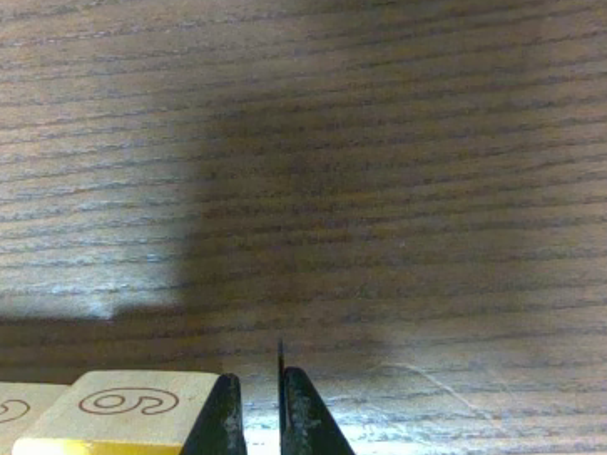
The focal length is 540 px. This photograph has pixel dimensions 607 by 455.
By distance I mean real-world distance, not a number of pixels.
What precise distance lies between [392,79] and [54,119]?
67 millimetres

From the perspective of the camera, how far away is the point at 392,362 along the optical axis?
0.365ft

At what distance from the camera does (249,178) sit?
0.352 ft

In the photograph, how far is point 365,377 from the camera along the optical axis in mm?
112

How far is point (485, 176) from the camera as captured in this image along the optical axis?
0.11 m

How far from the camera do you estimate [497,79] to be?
4.19 inches

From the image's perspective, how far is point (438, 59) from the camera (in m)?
0.11

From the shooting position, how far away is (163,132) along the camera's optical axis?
106 millimetres

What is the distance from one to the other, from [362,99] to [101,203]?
5.6 centimetres

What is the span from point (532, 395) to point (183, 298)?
72 millimetres

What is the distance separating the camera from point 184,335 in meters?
0.11

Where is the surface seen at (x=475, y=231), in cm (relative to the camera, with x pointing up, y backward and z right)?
(-0.1, -10.9, 3.3)

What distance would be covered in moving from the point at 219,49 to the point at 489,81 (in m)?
0.05

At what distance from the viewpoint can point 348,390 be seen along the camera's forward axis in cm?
11.2

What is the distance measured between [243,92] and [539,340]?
0.249 ft

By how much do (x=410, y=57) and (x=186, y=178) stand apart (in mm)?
49

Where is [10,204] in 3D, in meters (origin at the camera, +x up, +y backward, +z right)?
(0.005, -0.106, -0.060)

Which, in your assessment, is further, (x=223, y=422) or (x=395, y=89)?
(x=395, y=89)

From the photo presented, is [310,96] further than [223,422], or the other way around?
[310,96]

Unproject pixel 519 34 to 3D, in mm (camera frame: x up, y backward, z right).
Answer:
(36, -106, 40)
